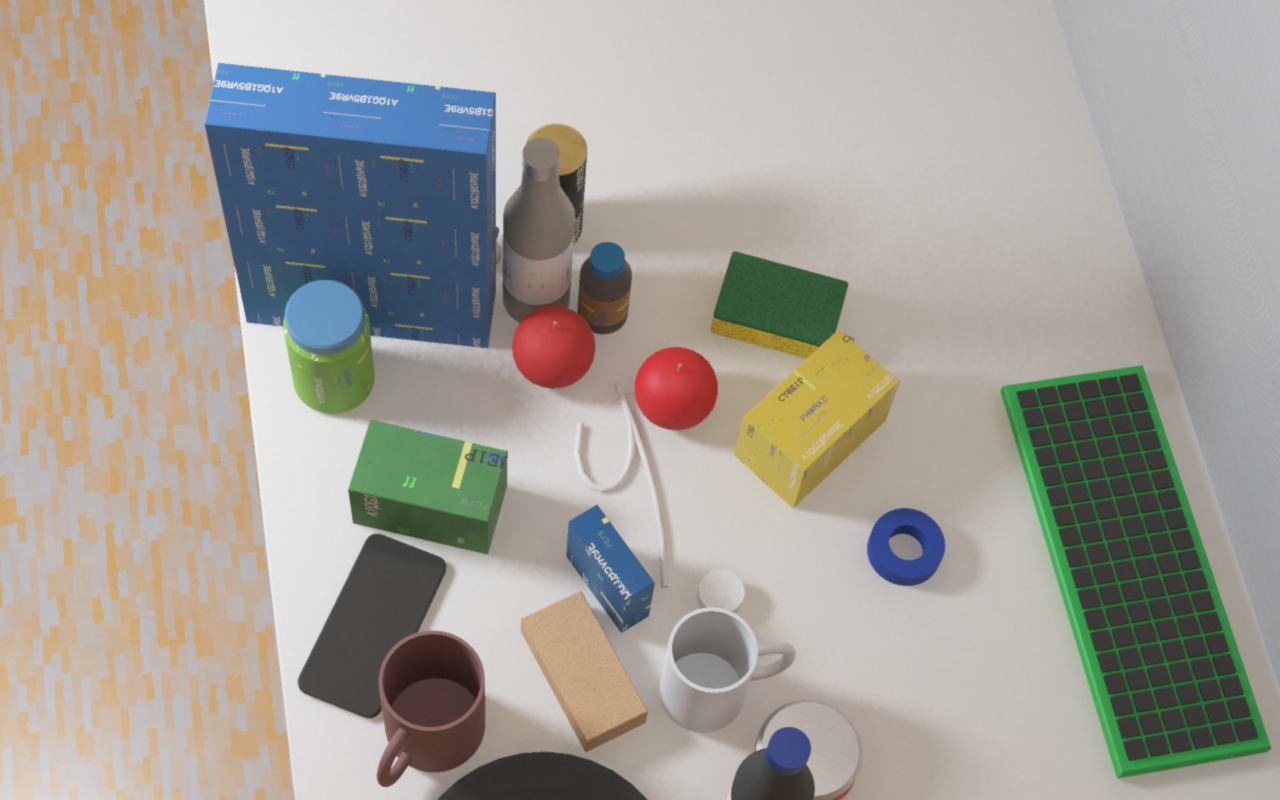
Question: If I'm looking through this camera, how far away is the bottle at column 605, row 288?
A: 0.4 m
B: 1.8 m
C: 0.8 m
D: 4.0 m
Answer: B: 1.8 m

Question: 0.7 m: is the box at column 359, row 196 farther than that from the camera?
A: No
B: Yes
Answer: B: Yes

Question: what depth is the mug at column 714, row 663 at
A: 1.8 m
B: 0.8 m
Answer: A: 1.8 m

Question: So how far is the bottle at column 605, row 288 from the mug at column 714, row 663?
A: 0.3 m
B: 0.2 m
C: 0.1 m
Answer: A: 0.3 m

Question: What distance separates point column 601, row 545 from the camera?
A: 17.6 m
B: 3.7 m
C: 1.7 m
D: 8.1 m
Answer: C: 1.7 m

